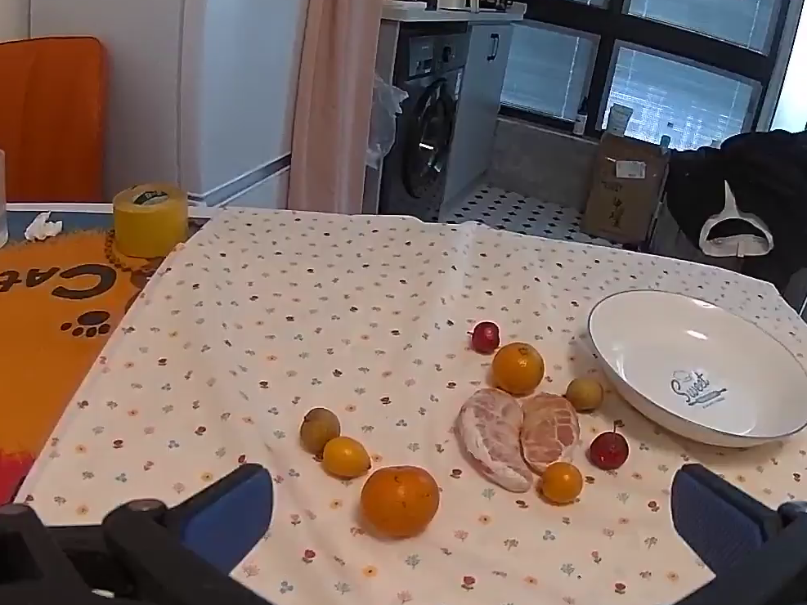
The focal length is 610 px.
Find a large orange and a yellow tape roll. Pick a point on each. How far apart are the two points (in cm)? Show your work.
Large orange: pixel (401, 495), depth ≈ 31.1 cm
Yellow tape roll: pixel (151, 215), depth ≈ 52.4 cm
Offset across the image ≈ 33.7 cm
Depth offset = 52.4 - 31.1 = 21.3 cm
Total distance = √(offset across the image² + depth offset²) = √(33.7² + 21.3²) = 39.9 cm
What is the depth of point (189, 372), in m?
0.401
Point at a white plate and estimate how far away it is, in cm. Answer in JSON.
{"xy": [701, 370], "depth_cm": 52.1}
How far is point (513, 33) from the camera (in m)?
2.819
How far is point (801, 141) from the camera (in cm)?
131.0
